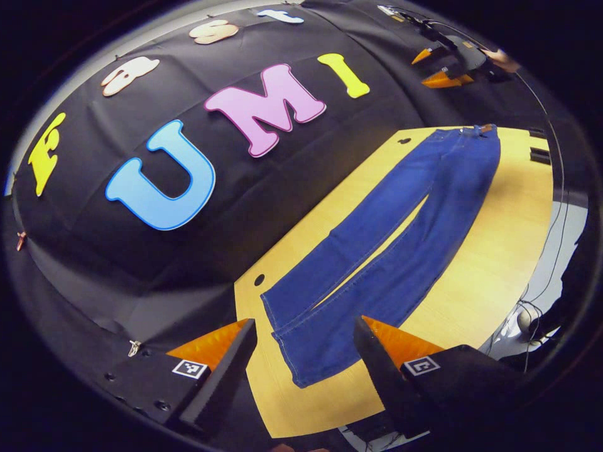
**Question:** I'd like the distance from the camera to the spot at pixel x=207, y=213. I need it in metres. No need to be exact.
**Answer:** 0.61

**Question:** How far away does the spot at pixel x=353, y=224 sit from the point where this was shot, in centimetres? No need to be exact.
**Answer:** 61

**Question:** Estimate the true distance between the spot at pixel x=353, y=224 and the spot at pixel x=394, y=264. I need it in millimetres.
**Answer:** 236

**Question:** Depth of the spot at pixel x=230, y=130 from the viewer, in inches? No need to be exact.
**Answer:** 21

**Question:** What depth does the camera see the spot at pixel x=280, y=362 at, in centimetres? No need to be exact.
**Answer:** 38

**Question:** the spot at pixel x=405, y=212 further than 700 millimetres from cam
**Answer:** No.

